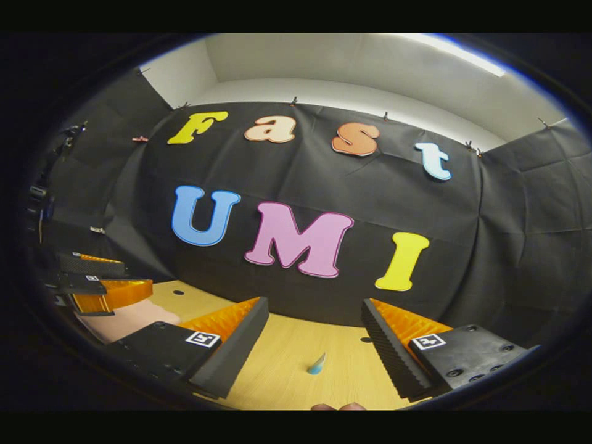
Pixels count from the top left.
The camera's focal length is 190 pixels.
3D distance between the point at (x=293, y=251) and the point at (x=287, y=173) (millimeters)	348
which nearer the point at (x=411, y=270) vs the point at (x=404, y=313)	point at (x=404, y=313)
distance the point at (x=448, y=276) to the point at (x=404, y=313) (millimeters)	832
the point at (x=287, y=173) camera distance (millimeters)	730
